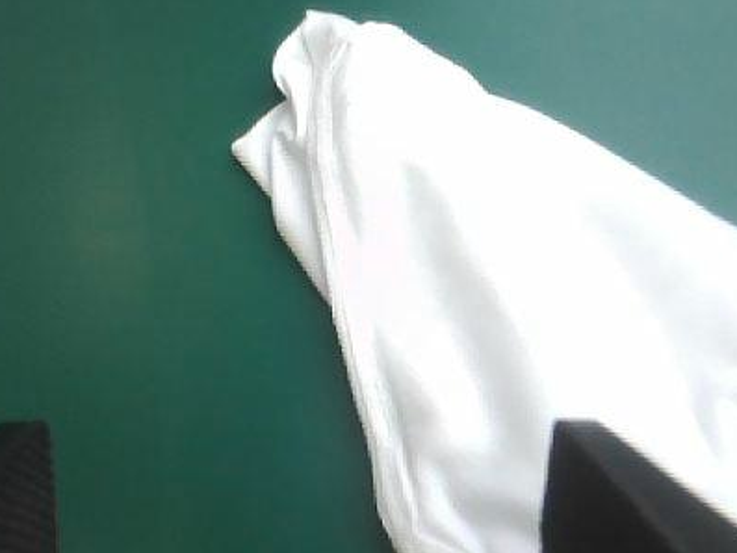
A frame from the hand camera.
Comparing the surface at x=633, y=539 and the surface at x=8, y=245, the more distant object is the surface at x=8, y=245.
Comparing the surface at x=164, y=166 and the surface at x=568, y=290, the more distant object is the surface at x=164, y=166.
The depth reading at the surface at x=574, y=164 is 315 millimeters.
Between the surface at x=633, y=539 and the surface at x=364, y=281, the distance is 222 millimeters.
